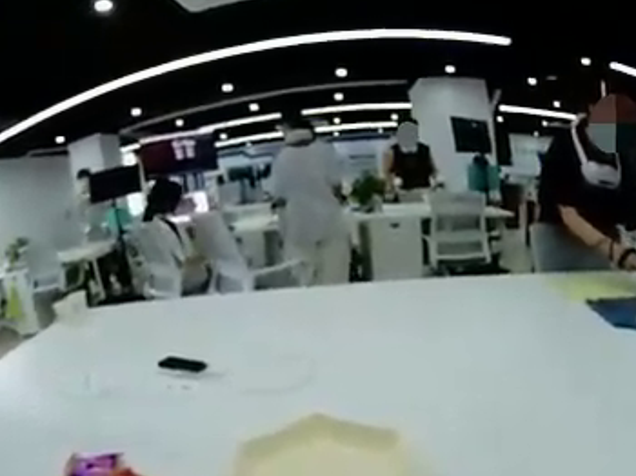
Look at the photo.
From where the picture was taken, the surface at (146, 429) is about 0.49 meters away.
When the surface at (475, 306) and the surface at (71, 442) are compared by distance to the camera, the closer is the surface at (71, 442).
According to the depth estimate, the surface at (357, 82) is 5.41 meters from the camera.
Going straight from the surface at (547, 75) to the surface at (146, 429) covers 6.14 meters.
